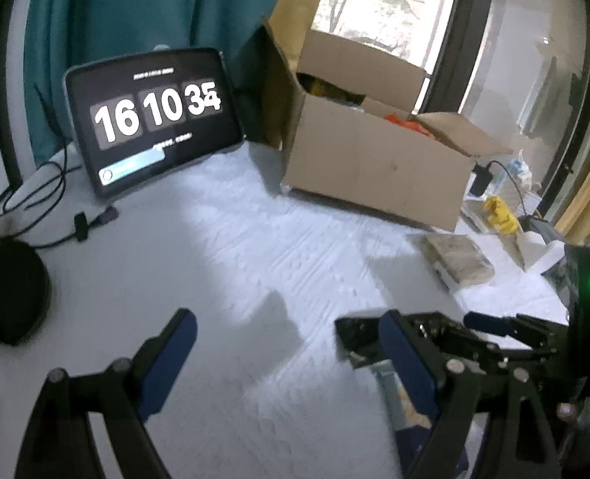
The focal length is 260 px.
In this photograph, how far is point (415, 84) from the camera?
42.9 centimetres

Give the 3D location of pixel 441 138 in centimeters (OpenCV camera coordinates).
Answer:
(26.5, -18.3, 38.4)

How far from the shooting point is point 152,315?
0.539 feet

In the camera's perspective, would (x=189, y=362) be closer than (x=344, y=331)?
Yes

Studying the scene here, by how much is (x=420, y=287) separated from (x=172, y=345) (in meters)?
0.257

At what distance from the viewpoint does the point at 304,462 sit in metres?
0.115

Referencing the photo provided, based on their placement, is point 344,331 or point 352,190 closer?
point 344,331

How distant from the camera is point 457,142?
1.141 feet

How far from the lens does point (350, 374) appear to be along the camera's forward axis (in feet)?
0.562

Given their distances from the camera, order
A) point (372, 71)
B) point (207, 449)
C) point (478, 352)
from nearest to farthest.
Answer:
point (207, 449), point (478, 352), point (372, 71)

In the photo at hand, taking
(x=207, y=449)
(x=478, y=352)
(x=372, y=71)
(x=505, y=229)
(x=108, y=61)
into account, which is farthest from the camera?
(x=372, y=71)

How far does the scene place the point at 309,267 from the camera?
24.4 centimetres

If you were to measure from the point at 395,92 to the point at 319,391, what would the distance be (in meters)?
0.542

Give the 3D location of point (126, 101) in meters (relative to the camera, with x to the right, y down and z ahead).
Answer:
(-0.202, -0.168, 0.227)

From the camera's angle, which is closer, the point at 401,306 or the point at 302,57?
the point at 401,306

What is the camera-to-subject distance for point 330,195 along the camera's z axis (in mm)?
296

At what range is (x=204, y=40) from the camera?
28.8 cm

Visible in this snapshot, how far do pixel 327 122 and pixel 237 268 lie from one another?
0.183 m

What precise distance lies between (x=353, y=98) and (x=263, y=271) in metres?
0.298

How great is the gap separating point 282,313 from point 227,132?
11.37 inches

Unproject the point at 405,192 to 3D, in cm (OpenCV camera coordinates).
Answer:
(14.1, -6.0, 30.2)

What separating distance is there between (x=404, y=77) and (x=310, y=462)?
607 millimetres

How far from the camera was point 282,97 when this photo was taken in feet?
1.240
